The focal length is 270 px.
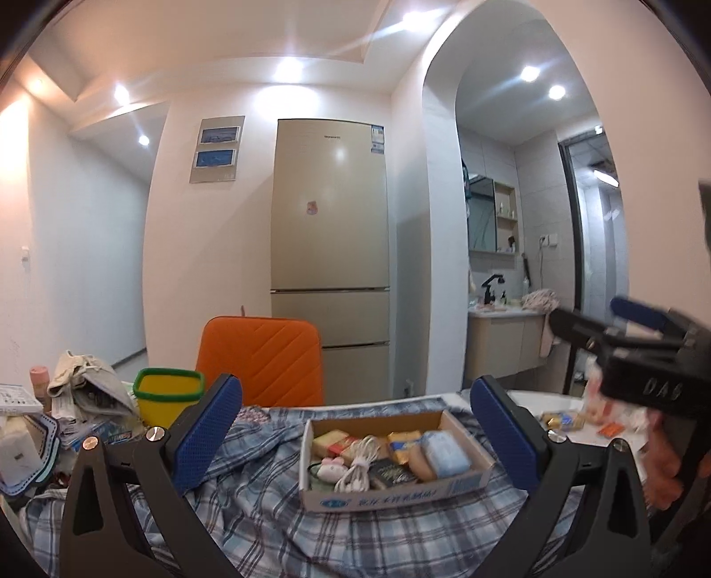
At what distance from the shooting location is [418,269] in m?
1.486

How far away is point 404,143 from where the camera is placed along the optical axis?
5.095 feet

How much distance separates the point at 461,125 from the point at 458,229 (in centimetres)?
121.2

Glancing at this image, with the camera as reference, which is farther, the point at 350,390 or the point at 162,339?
the point at 162,339

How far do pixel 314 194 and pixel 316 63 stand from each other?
44.72 inches

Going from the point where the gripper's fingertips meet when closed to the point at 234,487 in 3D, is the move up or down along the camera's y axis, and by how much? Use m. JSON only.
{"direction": "down", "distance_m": 0.202}

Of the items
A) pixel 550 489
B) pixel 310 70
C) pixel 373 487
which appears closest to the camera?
pixel 550 489

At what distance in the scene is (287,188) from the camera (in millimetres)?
1087

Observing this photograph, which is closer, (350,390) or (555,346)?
(350,390)

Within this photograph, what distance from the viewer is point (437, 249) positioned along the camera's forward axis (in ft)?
4.427

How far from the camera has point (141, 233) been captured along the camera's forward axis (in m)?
2.822

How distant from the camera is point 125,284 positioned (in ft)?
8.156

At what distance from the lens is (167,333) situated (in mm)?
1436

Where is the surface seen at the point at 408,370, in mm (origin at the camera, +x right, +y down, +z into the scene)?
(330, 447, 1605)

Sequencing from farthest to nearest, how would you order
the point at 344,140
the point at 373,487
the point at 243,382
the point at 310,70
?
the point at 310,70 → the point at 344,140 → the point at 243,382 → the point at 373,487

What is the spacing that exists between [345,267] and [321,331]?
291 millimetres

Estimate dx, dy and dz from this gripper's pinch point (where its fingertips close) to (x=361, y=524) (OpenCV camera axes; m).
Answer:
(0.008, 0.222, 0.099)

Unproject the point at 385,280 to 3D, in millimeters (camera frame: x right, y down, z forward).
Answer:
(142, -73, 1211)

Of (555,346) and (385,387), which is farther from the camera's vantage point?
(555,346)

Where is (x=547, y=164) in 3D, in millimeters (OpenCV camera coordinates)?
(1597, -1094, 1639)

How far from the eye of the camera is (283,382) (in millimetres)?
621

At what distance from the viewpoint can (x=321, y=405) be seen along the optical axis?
597mm

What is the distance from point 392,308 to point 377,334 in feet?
1.995

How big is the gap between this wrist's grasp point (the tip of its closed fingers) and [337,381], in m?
1.102

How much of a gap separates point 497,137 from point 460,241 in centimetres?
142.2

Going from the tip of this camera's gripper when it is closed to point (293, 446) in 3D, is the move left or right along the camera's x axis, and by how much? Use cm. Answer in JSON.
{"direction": "left", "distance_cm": 9.9}

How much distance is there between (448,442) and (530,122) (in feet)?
7.897
